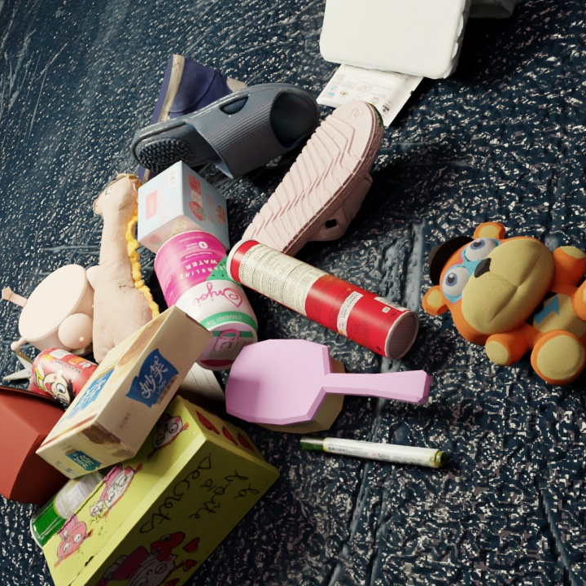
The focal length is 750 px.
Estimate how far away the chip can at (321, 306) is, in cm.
76.2
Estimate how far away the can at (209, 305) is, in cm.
86.8
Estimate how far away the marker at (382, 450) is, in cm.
68.3
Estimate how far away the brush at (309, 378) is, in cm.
72.7
